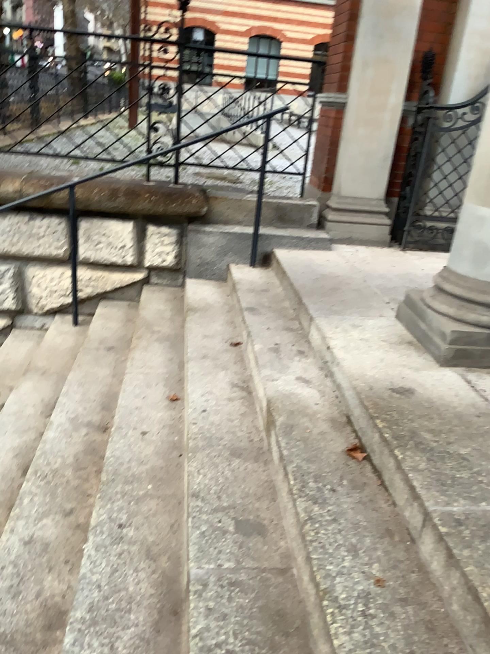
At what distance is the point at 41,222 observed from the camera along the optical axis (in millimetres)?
4023

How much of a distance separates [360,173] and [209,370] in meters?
2.38

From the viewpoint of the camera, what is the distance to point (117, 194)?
403 cm

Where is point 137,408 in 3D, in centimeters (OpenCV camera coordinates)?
(-51, 43, 259)

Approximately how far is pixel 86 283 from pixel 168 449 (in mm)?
2267

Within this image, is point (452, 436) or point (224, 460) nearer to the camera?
point (452, 436)

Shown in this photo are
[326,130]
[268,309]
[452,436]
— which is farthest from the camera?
[326,130]

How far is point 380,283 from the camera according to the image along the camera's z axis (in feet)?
11.3

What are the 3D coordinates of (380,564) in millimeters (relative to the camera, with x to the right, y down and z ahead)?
(371, 666, 1471)

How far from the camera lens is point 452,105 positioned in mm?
4172

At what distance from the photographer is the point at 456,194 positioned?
4.39 m

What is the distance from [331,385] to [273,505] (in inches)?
28.3

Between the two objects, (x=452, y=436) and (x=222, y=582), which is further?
(x=452, y=436)

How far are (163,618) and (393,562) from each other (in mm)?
678

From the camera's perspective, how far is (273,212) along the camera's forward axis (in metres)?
4.32

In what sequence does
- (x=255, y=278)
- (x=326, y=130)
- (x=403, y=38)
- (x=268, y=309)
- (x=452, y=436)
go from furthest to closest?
(x=326, y=130), (x=403, y=38), (x=255, y=278), (x=268, y=309), (x=452, y=436)

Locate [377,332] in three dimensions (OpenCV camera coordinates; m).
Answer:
(0.66, 0.06, 2.68)

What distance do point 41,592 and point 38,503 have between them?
0.50 metres

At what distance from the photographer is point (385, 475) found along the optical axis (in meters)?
1.77

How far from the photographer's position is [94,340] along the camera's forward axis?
3.68 m

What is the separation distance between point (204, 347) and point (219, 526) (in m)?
1.36

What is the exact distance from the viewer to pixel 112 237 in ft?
13.7

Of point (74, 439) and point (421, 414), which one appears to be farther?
point (74, 439)
